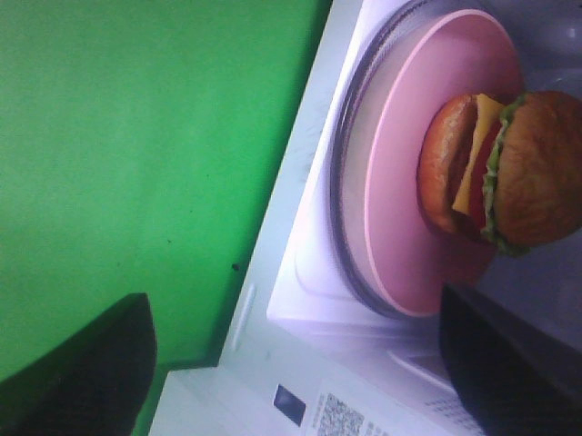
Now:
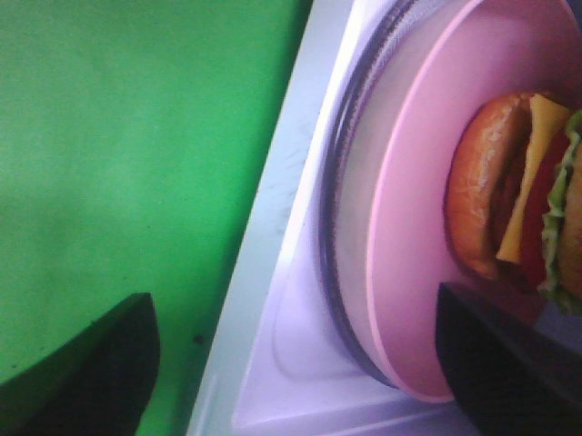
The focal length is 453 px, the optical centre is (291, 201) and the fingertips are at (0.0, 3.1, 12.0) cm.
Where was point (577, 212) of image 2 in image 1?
[506, 173]
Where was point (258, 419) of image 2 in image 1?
[284, 315]
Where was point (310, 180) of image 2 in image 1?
[324, 145]
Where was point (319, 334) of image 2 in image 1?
[328, 265]
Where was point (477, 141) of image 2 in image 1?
[441, 126]
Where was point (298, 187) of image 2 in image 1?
[316, 150]
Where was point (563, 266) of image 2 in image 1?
[497, 214]
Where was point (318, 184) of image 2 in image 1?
[330, 149]
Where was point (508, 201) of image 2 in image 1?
[461, 168]
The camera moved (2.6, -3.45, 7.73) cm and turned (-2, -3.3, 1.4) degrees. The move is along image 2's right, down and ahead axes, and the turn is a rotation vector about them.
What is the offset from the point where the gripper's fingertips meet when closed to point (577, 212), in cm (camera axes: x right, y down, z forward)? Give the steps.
Same point in image 1: (506, 173)
Lens distortion: small
With the camera's turn undone = (506, 173) rotated by (2, 3.3, -1.4) degrees = (539, 150)
Parallax in y = 150 − 212 = -62 px
Pixels from centre = 150 − 201 = -51 px
Depth = (focal length × move down − pixels from centre × move ahead) ÷ parallax = (453 × (-3.45) − (-51) × 7.73) ÷ (-62) = (-1562.85 − (-394.23)) ÷ (-62) = -1168.62 ÷ (-62) = 18.8 cm
Right of the camera = (x − centre x) × depth ÷ focal length = (577 − 291) × 18.8 ÷ 453 = 11.9 cm
Down from the camera = (y − centre y) × depth ÷ focal length = (212 − 201) × 18.8 ÷ 453 = 0.5 cm
Offset = (right, down, depth) − fingertips = (11.9, 0.5, 18.8) − (0.0, 3.1, 12.0) = (11.9, -2.6, 6.8) cm
Would closing now pinch that exact spot? no
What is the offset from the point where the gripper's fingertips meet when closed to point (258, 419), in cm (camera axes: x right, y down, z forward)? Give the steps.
Same point in image 1: (284, 315)
Lens distortion: small
With the camera's turn undone = (284, 315) rotated by (2, 3.3, -1.4) degrees = (313, 298)
Parallax in y = 298 − 419 = -121 px
Pixels from centre = 298 − 201 = 97 px
Depth = (focal length × move down − pixels from centre × move ahead) ÷ parallax = (453 × (-3.45) − 97 × 7.73) ÷ (-121) = (-1562.85 − 749.81) ÷ (-121) = -2312.66 ÷ (-121) = 19.1 cm
Right of the camera = (x − centre x) × depth ÷ focal length = (258 − 291) × 19.1 ÷ 453 = -1.4 cm
Down from the camera = (y − centre y) × depth ÷ focal length = (419 − 201) × 19.1 ÷ 453 = 9.2 cm
Offset = (right, down, depth) − fingertips = (-1.4, 9.2, 19.1) − (0.0, 3.1, 12.0) = (-1.4, 6.1, 7.1) cm
Would closing now pinch that exact spot? no
